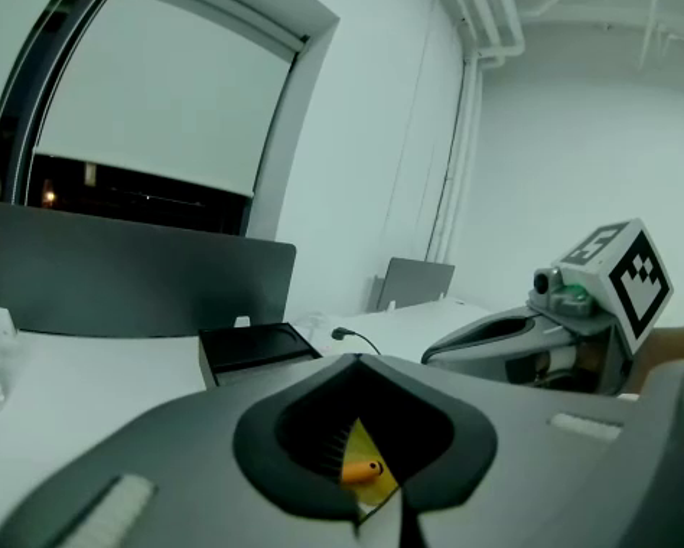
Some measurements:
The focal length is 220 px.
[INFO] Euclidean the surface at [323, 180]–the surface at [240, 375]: 0.56 meters
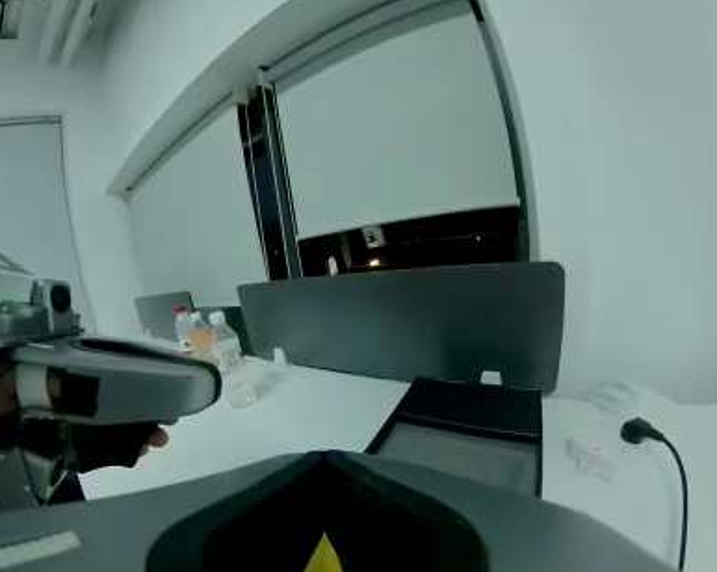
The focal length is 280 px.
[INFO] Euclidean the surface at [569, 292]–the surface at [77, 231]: 2.30 meters
